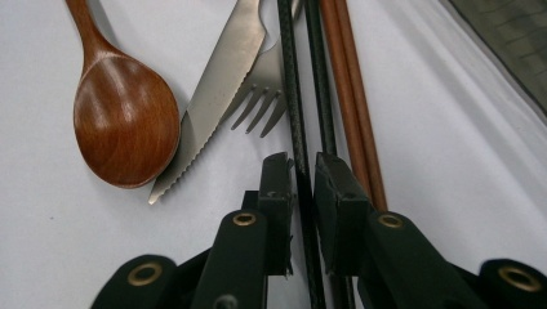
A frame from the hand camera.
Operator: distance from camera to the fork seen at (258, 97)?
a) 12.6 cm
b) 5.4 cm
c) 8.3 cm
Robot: a
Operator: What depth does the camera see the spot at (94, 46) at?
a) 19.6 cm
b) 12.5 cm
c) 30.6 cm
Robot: b
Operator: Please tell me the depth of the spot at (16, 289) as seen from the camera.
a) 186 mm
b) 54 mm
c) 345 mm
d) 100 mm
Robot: d
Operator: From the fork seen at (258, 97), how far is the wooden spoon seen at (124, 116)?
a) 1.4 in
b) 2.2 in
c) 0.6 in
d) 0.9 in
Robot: b
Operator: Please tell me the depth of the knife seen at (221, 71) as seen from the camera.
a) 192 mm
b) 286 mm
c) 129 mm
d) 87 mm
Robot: c
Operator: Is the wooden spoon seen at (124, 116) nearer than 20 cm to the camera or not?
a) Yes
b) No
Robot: a
